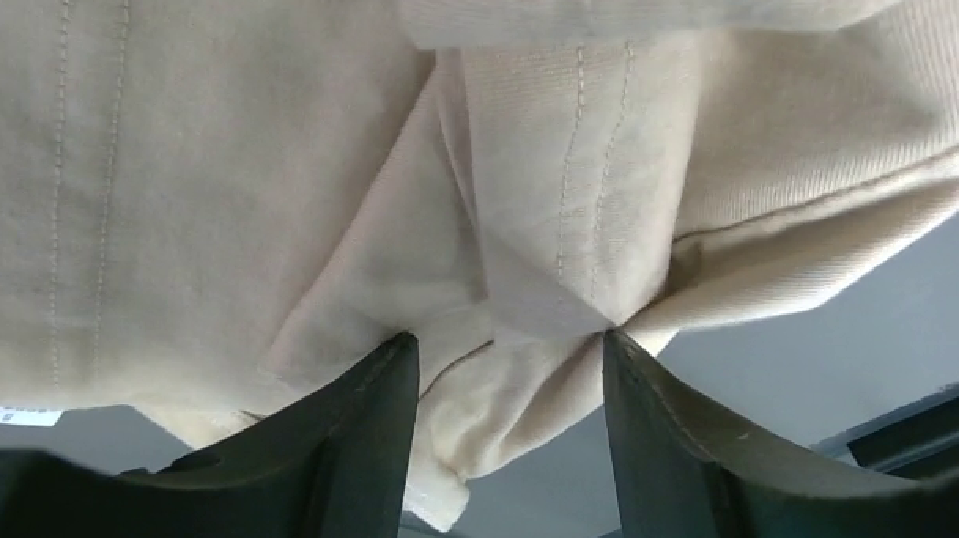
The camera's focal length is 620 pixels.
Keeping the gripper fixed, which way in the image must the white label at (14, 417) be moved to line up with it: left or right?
right

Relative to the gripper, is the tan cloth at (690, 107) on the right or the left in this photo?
right

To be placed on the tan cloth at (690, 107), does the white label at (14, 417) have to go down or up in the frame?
up

